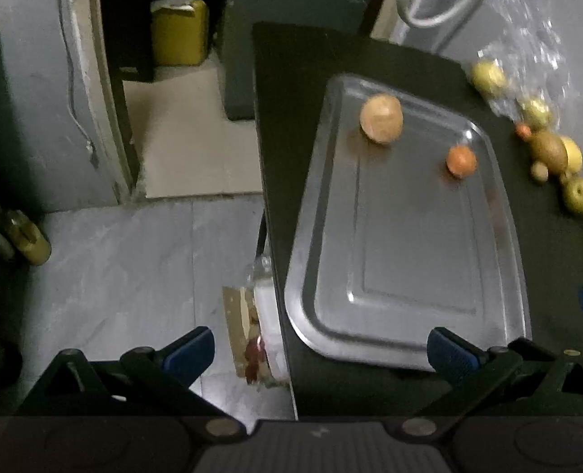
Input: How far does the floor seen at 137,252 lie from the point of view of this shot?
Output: The camera is 99.3 cm from the floor seen at 137,252.
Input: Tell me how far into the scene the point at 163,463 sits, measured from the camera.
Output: I'd estimate 4.6 cm.
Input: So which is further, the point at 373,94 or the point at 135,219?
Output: The point at 135,219, by depth.
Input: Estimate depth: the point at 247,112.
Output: 131.9 cm or so.
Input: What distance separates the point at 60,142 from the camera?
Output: I'd say 76.3 cm.
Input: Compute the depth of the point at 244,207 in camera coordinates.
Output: Maybe 114.9 cm.
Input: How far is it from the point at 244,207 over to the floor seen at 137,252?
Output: Around 39.6 cm.
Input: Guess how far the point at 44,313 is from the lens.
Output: Its depth is about 82.8 cm.
